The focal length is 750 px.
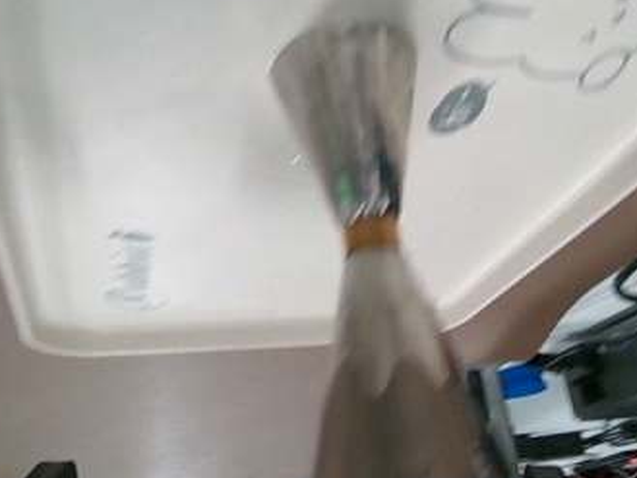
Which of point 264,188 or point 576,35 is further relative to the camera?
point 264,188

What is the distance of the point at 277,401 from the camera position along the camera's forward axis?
584mm

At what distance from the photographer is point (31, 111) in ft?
0.69

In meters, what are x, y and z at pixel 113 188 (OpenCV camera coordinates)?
(-0.068, -0.017, 0.253)

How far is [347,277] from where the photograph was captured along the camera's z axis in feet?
0.61

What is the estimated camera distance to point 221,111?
22.1 cm

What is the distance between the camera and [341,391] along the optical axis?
16.8 centimetres

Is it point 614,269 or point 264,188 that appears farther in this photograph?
point 614,269

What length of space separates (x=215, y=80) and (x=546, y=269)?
23.8 cm

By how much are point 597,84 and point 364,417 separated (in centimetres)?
13.5

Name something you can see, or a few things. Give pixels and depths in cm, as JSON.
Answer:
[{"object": "bottle", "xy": [370, 277], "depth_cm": 18.0}, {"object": "tray", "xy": [109, 4], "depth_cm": 17.6}]

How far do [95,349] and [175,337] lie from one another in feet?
0.13

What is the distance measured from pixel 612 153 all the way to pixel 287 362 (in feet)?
0.90

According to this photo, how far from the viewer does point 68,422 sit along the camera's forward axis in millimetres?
565

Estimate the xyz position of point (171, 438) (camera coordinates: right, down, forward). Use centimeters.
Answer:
(-12.8, 17.4, 66.3)

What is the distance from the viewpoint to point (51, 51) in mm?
188

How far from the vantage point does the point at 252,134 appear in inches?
9.20

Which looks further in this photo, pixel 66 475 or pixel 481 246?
pixel 481 246
